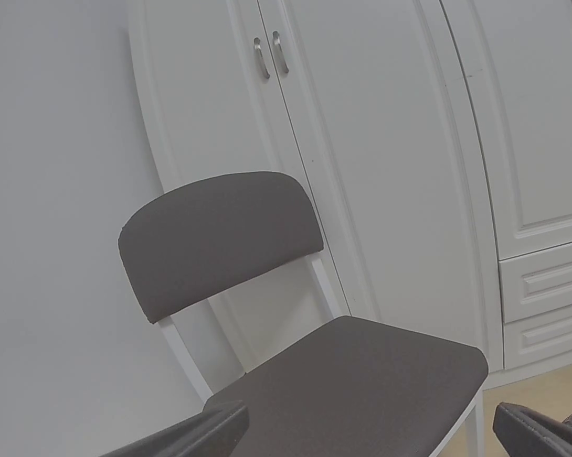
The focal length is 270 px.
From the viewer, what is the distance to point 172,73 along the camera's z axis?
0.694 meters

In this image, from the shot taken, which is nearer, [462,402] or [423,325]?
[462,402]

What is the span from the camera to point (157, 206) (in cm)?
49.1

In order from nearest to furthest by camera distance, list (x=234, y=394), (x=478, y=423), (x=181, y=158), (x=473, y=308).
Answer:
(x=478, y=423), (x=234, y=394), (x=473, y=308), (x=181, y=158)

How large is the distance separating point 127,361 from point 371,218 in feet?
2.524

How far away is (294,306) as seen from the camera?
708 millimetres

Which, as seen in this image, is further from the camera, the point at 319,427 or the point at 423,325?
the point at 423,325

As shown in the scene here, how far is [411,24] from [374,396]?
726mm

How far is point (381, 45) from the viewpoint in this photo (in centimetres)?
52.5

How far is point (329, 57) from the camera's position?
1.859 feet

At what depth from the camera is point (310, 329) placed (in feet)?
2.327

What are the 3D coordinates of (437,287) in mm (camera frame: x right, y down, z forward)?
(364, 139, 582)

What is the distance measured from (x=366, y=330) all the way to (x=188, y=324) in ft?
2.130

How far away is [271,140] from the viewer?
64.4cm

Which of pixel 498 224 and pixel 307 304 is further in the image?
pixel 307 304

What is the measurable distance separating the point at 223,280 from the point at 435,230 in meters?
0.467

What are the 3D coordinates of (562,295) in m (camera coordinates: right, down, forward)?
(0.711, 0.153, 0.454)

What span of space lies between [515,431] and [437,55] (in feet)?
2.217

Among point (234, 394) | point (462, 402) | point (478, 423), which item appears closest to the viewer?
point (462, 402)

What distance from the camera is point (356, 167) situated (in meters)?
0.594

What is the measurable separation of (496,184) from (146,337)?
3.437 ft

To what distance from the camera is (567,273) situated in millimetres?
443

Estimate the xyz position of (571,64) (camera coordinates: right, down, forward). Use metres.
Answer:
(0.620, -0.441, 0.369)
